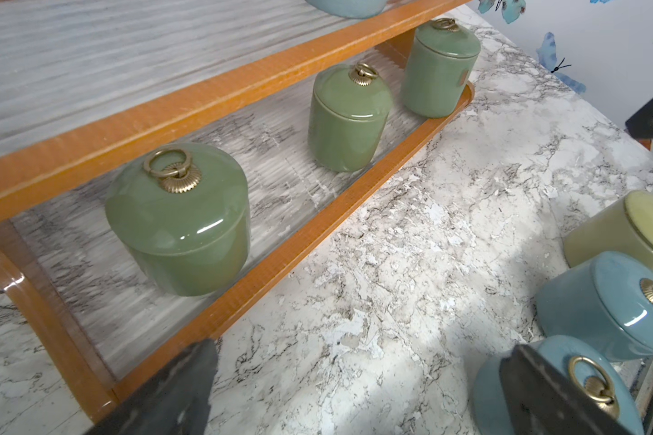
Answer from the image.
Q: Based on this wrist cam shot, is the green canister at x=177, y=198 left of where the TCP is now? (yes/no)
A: Yes.
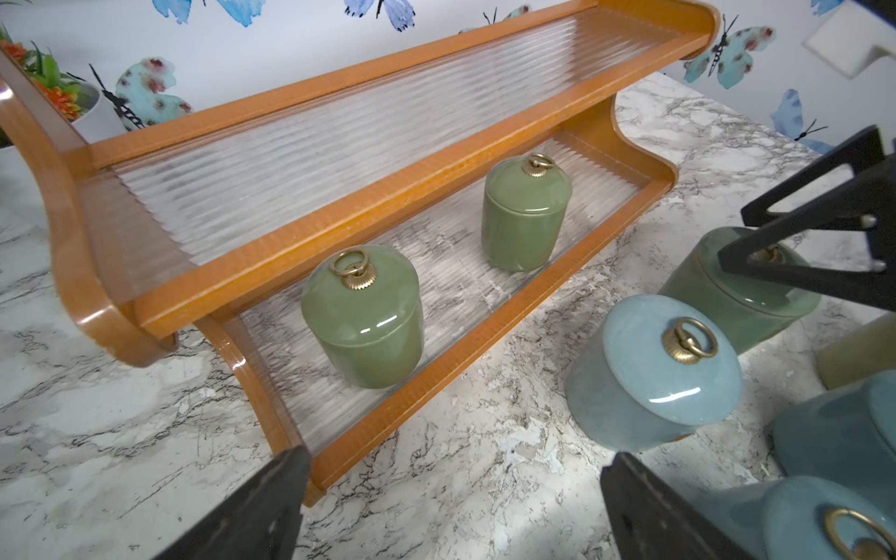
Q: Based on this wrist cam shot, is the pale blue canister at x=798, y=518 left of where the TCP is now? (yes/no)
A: No.
